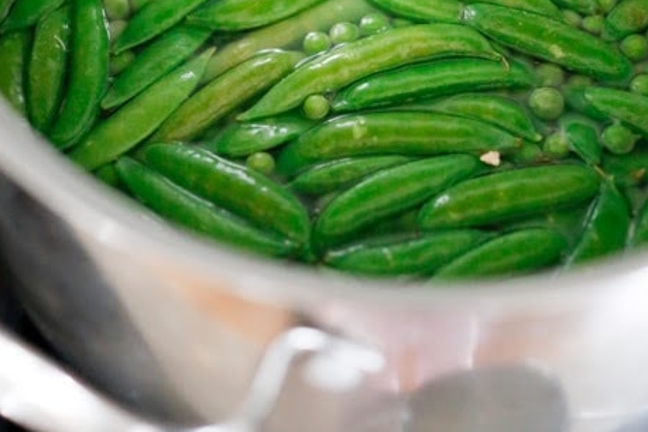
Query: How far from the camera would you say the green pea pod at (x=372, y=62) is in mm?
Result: 627 mm
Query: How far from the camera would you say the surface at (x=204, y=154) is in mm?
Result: 605 mm
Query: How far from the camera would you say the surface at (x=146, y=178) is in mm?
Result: 599 mm
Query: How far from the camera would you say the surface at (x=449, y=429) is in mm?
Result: 493 mm
